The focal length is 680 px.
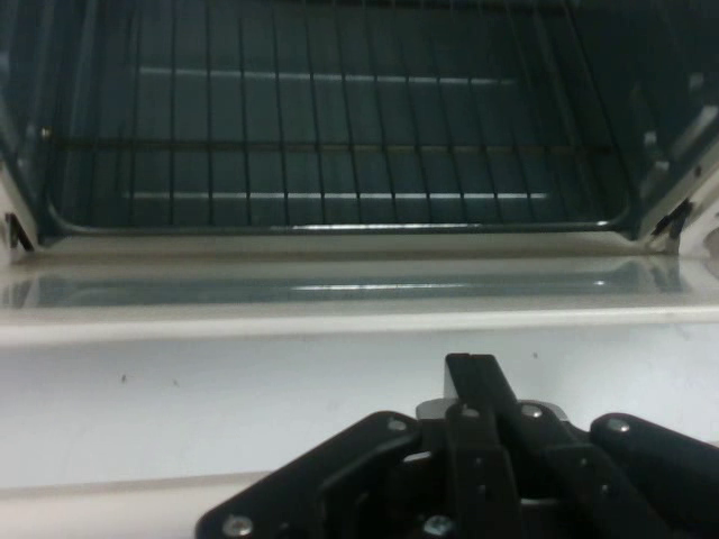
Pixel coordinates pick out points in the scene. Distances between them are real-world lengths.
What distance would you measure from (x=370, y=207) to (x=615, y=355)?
0.639 feet

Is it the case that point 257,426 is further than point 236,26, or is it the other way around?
point 236,26

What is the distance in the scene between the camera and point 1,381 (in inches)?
15.90

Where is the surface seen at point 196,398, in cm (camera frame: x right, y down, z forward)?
(-10.0, 7.9, 41.4)

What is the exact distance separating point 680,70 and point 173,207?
0.320 metres

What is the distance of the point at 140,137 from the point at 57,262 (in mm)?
114

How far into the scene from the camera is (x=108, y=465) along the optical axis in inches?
15.35

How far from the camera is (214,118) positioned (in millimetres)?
480

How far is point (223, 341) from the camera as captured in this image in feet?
1.419

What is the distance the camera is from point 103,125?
462 millimetres

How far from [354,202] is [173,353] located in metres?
0.154

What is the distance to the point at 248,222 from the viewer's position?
44.4 centimetres

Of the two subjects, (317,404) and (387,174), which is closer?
(317,404)

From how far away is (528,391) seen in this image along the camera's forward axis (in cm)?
44.4

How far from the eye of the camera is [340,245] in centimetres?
41.0

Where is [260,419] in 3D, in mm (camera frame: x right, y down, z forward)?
(-61, 92, 413)

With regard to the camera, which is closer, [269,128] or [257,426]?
[257,426]

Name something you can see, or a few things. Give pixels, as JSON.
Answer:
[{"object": "wire rack", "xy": [337, 167]}]
